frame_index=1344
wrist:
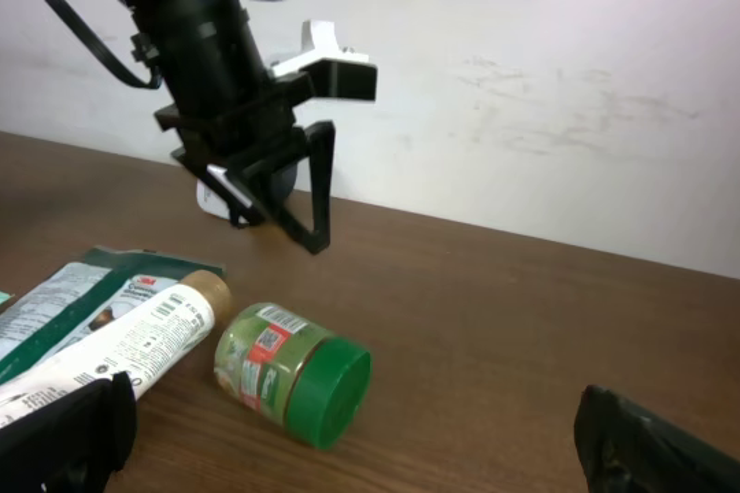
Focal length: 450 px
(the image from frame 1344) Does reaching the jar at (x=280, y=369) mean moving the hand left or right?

Left, judging by the image.

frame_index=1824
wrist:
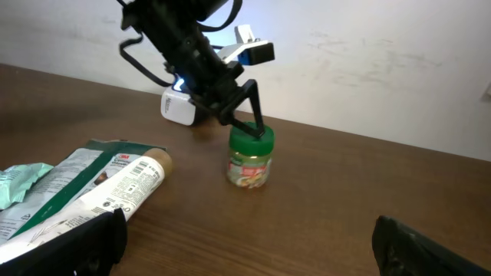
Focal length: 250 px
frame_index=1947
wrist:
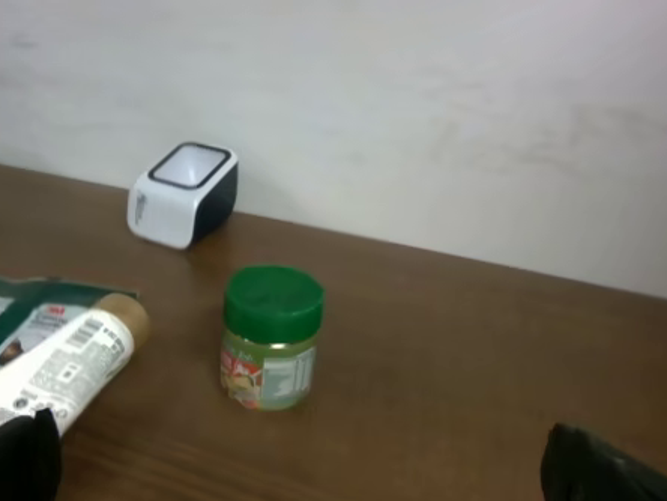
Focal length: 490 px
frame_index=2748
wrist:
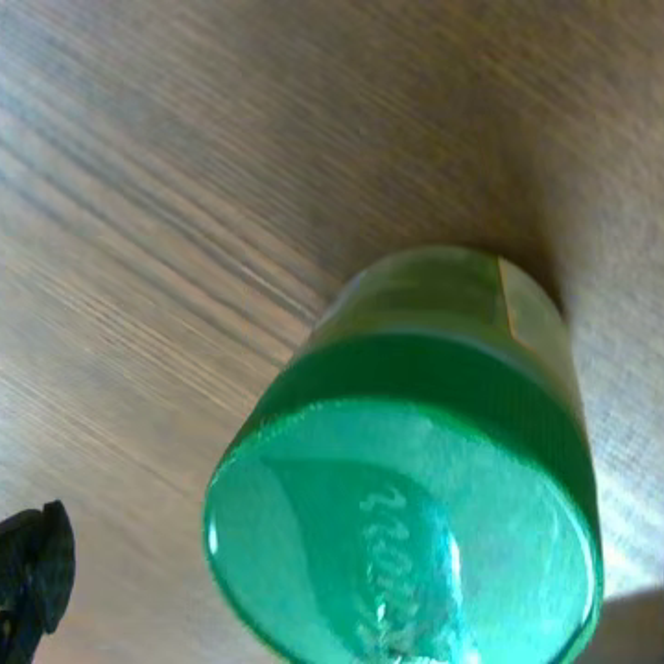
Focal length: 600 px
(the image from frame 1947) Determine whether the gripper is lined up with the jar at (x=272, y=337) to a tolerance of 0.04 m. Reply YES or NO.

NO

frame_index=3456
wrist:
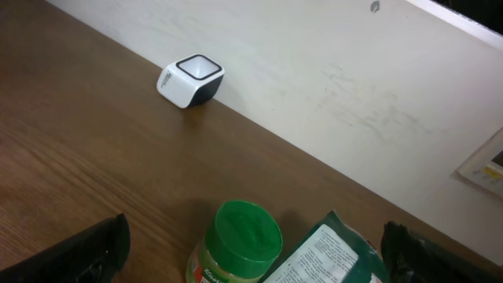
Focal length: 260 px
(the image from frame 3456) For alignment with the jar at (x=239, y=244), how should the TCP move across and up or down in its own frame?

Shift 0.008 m left and 0.089 m down.

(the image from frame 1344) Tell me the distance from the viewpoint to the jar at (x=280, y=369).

Somewhere near 0.262 m.

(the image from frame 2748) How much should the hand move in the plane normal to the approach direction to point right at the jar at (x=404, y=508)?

Jog 0.008 m right and 0.010 m up.

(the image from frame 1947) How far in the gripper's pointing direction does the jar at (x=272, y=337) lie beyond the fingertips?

Looks like 0.189 m.

